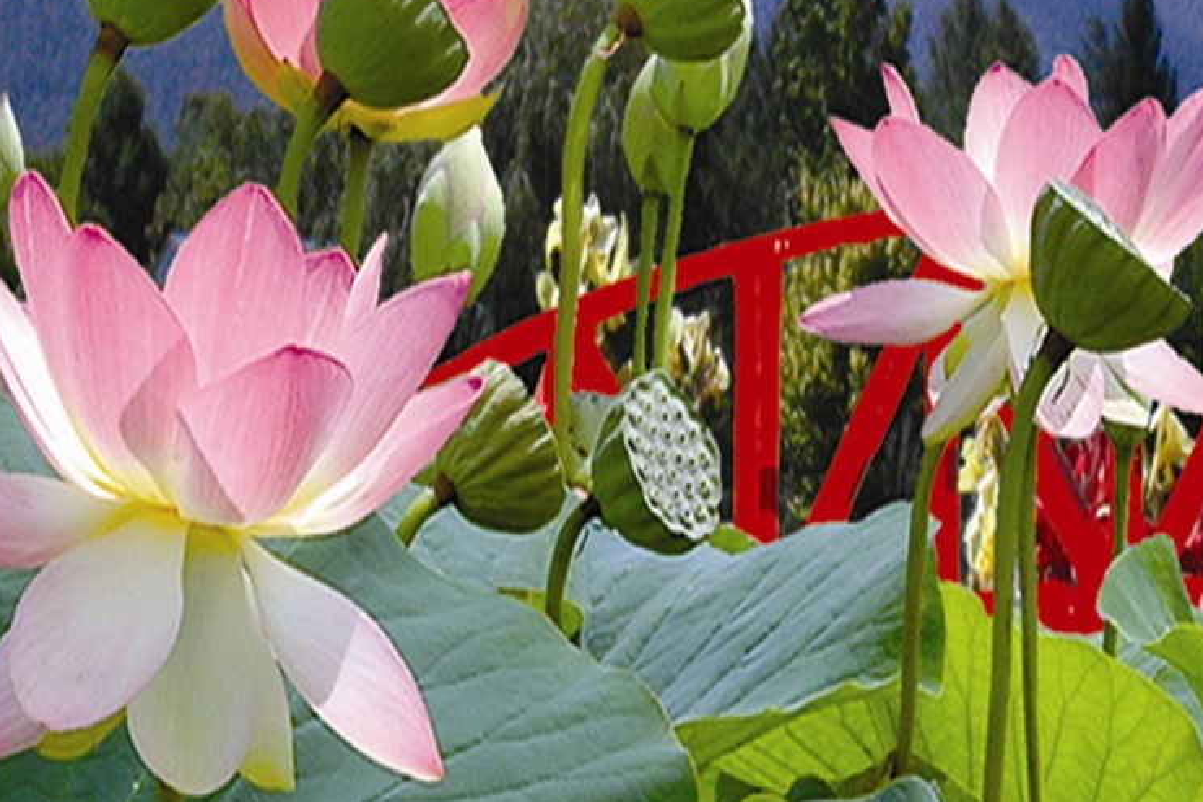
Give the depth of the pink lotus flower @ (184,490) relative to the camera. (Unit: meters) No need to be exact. 1.02m
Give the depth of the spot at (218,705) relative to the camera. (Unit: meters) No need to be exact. 1.02m
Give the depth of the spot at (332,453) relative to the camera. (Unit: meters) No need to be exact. 1.04m
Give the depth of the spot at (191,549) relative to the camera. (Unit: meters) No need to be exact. 1.04m
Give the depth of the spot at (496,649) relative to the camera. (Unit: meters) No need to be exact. 1.40m
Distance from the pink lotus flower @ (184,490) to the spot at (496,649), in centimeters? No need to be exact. 41cm
